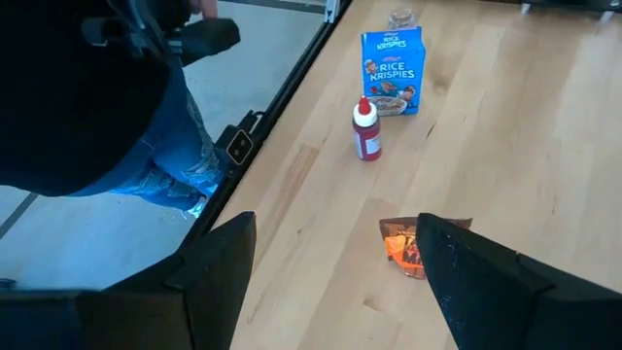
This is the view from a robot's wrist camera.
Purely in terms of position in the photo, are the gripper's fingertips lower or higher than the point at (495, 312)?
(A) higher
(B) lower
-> A
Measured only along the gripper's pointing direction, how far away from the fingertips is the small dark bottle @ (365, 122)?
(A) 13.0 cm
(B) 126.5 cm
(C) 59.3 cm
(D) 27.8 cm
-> D
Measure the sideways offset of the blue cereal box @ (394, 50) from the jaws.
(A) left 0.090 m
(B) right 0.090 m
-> B
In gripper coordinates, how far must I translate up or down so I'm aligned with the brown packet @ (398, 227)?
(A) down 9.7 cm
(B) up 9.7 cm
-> A
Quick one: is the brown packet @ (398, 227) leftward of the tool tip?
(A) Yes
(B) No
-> B
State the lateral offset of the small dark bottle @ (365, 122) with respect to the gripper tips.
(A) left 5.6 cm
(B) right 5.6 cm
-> B
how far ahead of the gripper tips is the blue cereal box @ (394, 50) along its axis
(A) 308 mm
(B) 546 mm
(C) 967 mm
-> A
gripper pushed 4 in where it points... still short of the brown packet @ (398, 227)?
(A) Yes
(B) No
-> A
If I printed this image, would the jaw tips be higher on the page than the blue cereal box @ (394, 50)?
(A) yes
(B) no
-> B
